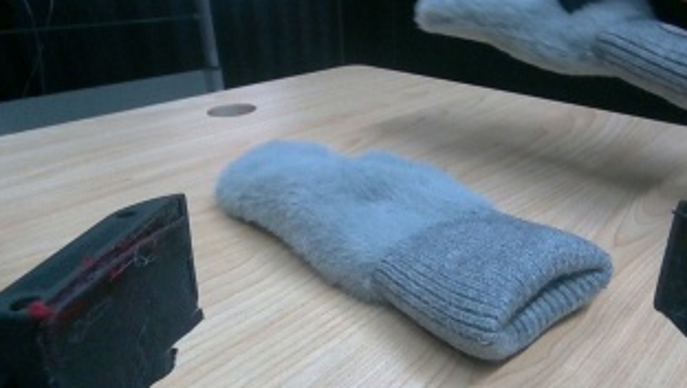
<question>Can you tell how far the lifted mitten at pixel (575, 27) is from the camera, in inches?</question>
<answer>~10.7 inches</answer>
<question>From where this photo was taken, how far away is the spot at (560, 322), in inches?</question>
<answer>~7.4 inches</answer>
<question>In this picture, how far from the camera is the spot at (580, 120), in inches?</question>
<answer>~16.9 inches</answer>
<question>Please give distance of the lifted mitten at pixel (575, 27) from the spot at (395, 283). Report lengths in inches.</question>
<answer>~7.8 inches</answer>
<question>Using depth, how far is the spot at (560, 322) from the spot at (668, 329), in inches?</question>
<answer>~1.6 inches</answer>
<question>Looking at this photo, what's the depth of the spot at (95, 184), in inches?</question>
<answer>~13.7 inches</answer>
